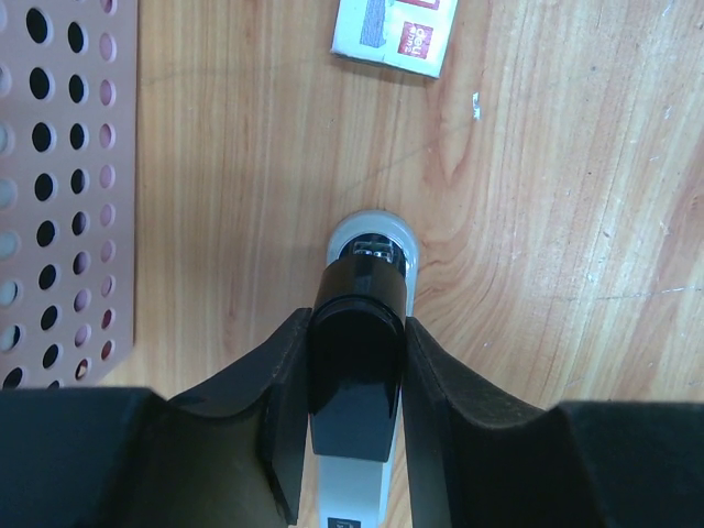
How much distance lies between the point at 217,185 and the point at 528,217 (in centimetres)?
12.7

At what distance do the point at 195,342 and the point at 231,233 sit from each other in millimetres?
58

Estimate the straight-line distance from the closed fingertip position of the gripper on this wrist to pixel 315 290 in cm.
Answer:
4.3

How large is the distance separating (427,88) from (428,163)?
27 mm

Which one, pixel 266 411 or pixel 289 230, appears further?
pixel 289 230

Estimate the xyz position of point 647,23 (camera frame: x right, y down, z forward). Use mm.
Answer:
(97, -82, 143)

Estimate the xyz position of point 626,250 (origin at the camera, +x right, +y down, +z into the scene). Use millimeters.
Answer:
(104, -7, 165)

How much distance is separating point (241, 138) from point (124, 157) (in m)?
0.046

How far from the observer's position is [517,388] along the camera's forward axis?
0.188m

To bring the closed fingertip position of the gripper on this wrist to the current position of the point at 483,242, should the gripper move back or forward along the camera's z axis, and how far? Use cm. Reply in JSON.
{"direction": "forward", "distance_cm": 2.2}

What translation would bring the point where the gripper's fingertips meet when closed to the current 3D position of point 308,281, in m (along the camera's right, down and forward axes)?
(-0.021, -0.013, 0.038)

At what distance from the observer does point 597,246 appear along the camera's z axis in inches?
6.54

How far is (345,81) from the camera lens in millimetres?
161

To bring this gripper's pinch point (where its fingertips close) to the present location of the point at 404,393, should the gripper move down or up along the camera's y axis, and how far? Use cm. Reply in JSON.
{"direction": "down", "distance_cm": 1.9}

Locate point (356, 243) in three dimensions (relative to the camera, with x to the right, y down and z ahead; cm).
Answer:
(-0.1, -0.9, 16.1)

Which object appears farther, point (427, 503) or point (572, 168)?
point (572, 168)

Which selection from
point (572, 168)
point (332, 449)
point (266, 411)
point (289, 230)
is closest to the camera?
point (266, 411)

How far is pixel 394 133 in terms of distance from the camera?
16.4 centimetres

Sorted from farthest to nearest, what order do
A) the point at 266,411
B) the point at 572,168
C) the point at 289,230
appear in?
the point at 289,230, the point at 572,168, the point at 266,411

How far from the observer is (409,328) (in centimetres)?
12.5

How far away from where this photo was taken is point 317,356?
0.120m

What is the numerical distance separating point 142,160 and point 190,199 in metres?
0.026

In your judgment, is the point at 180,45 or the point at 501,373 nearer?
the point at 180,45

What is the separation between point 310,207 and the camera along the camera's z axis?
0.177 metres

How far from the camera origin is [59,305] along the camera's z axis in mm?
147

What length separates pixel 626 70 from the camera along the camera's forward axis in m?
0.148

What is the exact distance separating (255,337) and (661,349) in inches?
6.83
